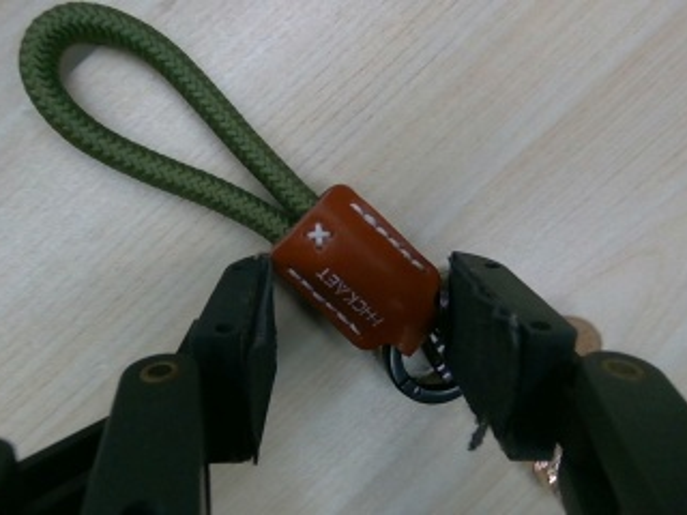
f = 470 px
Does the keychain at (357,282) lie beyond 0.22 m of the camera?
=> No
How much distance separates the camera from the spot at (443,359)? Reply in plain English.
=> Looks like 0.108 m.
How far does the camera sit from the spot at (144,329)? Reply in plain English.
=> It's about 0.101 m away.
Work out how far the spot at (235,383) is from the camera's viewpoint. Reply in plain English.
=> About 0.066 m from the camera.
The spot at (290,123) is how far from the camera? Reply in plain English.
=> Maybe 0.104 m.
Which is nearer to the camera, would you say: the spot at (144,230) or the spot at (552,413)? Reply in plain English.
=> Pretty sure it's the spot at (552,413).
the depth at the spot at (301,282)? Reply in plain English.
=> Its depth is about 0.099 m.
